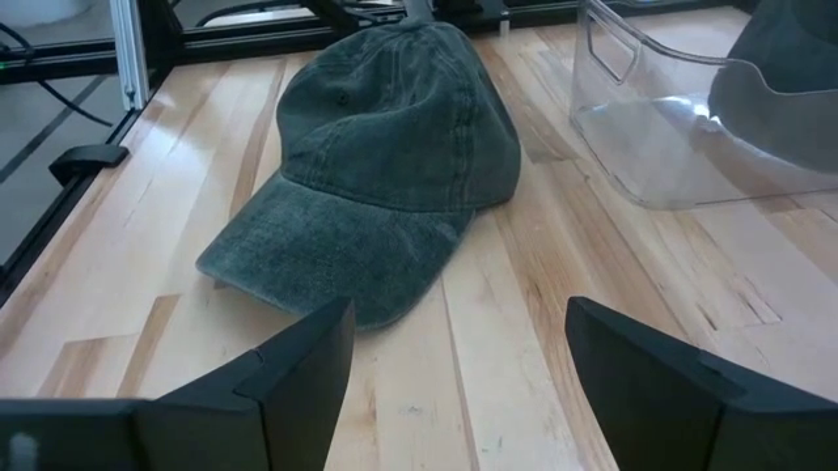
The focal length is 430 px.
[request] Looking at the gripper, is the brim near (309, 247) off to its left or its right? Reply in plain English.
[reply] Measured against the claw, the brim near (309, 247) lies left.
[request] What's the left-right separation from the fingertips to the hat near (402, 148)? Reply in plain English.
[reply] Compared with the fingertips, the hat near (402, 148) sits off to the side by 0.8in to the left.
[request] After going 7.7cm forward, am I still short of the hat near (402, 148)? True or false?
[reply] true
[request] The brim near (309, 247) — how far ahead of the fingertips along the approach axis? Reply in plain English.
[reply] The approach depth from the fingertips to the brim near (309, 247) is about 4.6in.
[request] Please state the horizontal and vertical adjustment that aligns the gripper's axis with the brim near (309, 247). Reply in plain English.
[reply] The in-plane displacement from the gripper axis to the brim near (309, 247) amounts to 2.8in to the left and 1.2in down.
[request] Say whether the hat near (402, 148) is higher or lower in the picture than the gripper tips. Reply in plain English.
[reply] In the picture, the hat near (402, 148) appears higher than the gripper tips.
